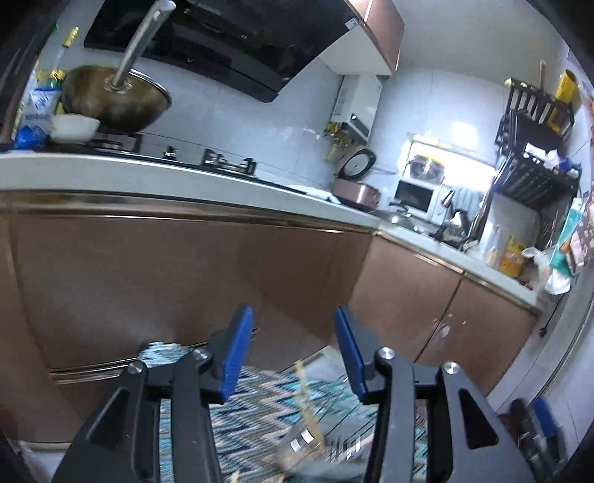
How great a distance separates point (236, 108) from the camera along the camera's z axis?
2.760 ft

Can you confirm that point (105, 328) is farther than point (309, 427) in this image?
Yes

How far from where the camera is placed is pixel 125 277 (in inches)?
11.53

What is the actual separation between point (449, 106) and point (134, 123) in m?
1.811

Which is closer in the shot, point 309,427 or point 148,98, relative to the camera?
point 309,427

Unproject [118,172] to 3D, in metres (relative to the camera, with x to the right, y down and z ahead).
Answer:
(-0.234, -0.105, 0.225)

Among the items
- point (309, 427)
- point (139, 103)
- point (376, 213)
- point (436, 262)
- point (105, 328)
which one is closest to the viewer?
point (309, 427)

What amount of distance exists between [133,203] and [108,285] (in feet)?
0.455

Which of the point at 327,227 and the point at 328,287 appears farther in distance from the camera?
the point at 328,287

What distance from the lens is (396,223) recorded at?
985mm

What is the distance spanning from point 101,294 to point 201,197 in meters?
0.237

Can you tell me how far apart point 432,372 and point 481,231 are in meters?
1.466

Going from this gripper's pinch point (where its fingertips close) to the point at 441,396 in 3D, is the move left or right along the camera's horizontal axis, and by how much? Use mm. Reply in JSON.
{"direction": "right", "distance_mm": 56}

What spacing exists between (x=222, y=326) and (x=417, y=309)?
0.791m

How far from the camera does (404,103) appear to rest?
1310 millimetres

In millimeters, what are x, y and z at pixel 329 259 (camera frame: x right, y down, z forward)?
(120, 32, 763)

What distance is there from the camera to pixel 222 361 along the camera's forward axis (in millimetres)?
77

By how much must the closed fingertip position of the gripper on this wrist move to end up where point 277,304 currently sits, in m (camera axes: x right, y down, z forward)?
(-0.048, 0.122, 0.515)

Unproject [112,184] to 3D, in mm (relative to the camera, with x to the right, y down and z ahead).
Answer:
(-242, -89, 224)

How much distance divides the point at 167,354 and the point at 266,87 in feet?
3.352

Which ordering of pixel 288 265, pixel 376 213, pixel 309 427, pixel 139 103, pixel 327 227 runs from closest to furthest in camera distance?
pixel 309 427
pixel 139 103
pixel 288 265
pixel 327 227
pixel 376 213

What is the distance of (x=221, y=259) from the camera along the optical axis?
433mm

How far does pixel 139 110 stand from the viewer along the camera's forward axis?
0.343 meters

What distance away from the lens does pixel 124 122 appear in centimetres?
34.3

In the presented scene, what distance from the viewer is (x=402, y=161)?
4.551ft

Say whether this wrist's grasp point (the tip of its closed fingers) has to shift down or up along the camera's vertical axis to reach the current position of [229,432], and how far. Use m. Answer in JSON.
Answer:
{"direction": "down", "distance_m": 0.243}

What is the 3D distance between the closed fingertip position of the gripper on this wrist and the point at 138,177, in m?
0.280
